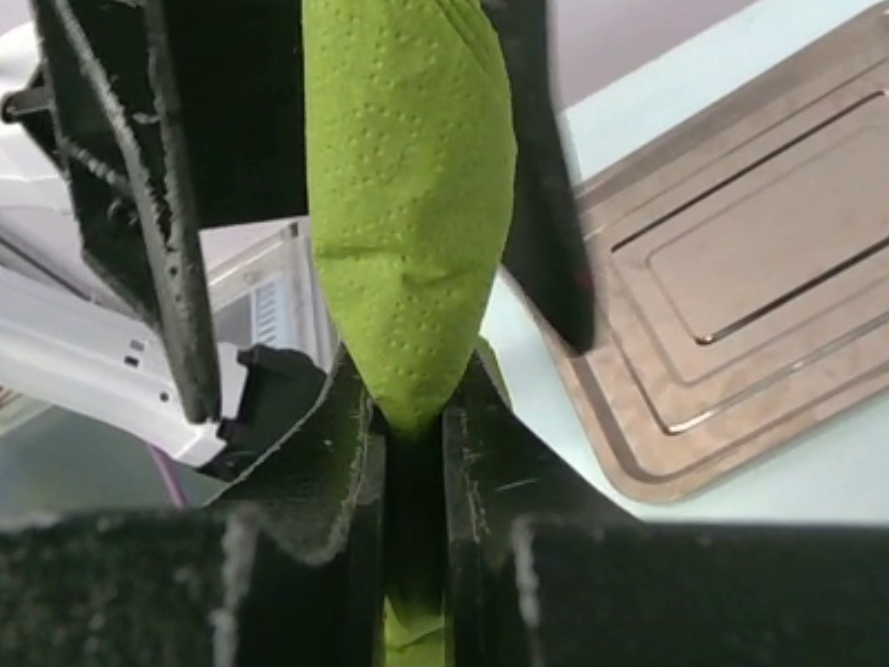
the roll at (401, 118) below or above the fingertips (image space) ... above
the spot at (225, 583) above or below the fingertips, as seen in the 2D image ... below
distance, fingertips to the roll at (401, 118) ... 6.0cm
